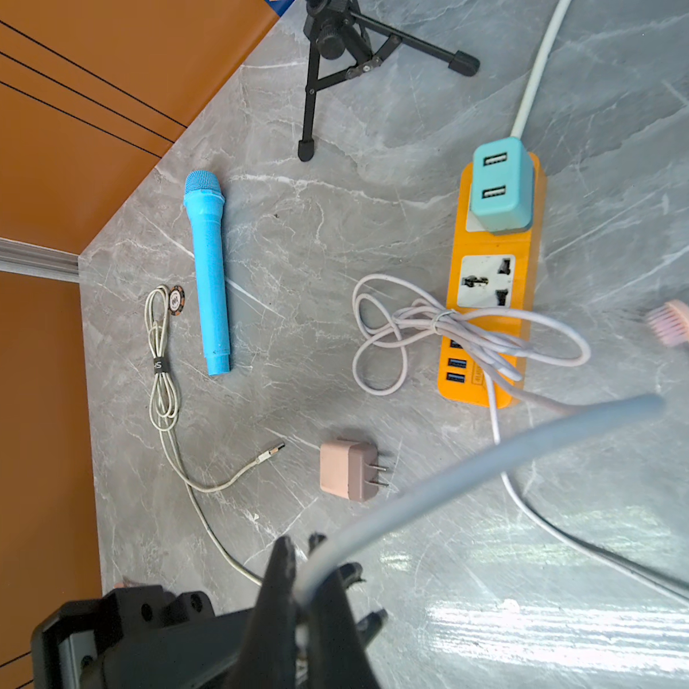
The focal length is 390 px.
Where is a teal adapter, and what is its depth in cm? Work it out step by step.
Location: (503, 163)
Opposite edges: (471, 184), (533, 184)
Size in pixels = 533 − 471 = 62 px
Actual size ≈ 3.4 cm
Depth = focal length × actual size / size in pixels = 390 × 3.4 / 62 = 21.4 cm
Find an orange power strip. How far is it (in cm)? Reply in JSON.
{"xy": [518, 247], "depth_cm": 25.1}
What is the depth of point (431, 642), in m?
0.299
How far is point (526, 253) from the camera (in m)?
0.248
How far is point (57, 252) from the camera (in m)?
0.788
